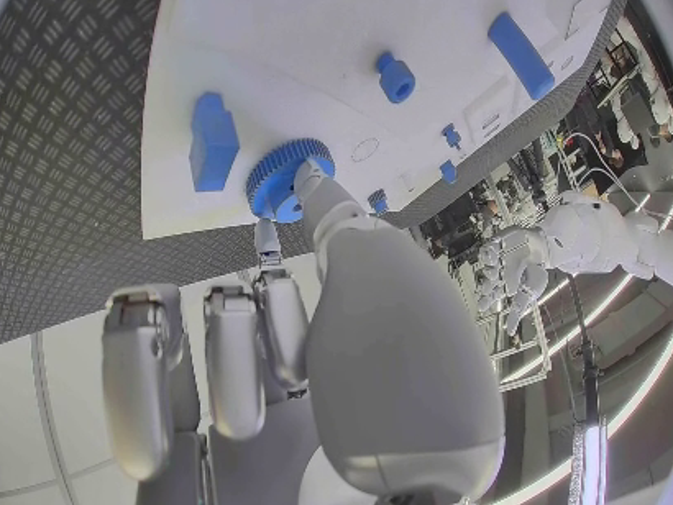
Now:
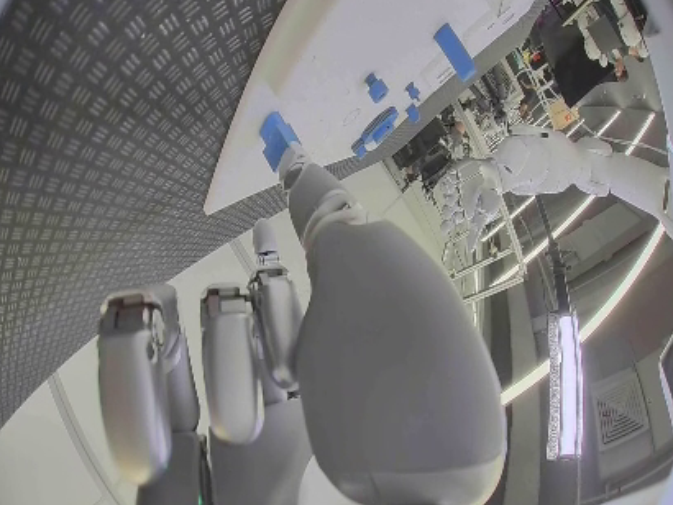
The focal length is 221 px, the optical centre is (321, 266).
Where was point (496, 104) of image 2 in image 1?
[535, 182]
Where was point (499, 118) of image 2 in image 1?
[537, 198]
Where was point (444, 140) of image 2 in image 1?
[474, 217]
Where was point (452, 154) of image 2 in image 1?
[482, 234]
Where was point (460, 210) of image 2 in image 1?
[501, 285]
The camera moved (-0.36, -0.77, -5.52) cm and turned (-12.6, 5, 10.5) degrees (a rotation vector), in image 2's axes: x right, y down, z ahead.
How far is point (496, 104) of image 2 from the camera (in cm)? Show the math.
Match in image 1: (535, 182)
Lens distortion: too large to triangulate
Depth by eye: about 58.4 cm
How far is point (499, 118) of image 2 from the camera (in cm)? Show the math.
Match in image 1: (537, 198)
Lens distortion: too large to triangulate
Depth by eye: about 60.4 cm
